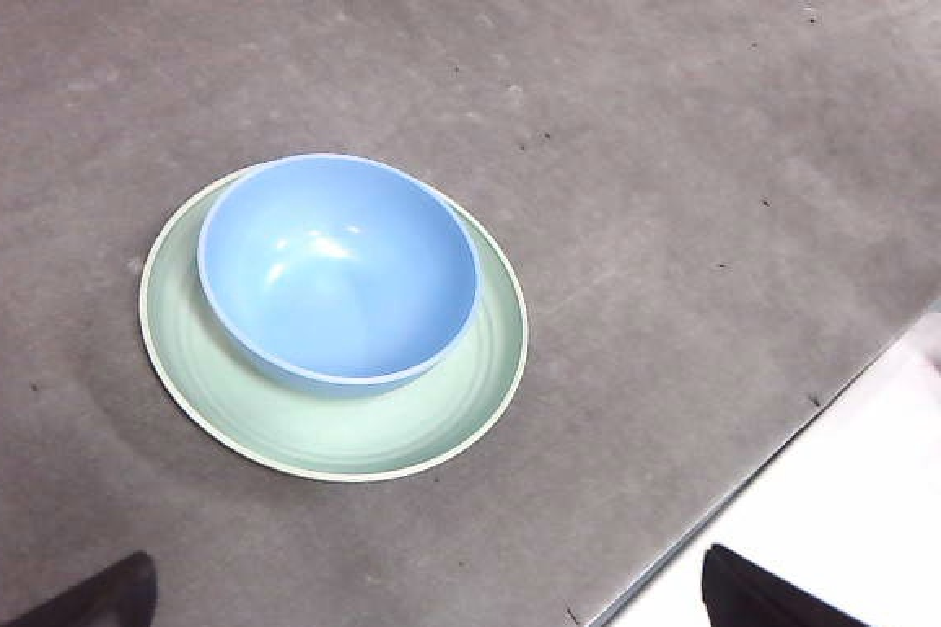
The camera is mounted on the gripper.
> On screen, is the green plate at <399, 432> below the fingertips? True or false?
false
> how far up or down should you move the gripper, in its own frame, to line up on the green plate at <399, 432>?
down: 8.3 centimeters
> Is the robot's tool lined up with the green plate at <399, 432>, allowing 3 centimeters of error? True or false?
false
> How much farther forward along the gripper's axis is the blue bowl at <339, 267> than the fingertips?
roughly 31.2 centimeters
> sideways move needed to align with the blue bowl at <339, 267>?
left: 5.4 centimeters
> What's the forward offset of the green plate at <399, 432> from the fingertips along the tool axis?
roughly 24.6 centimeters
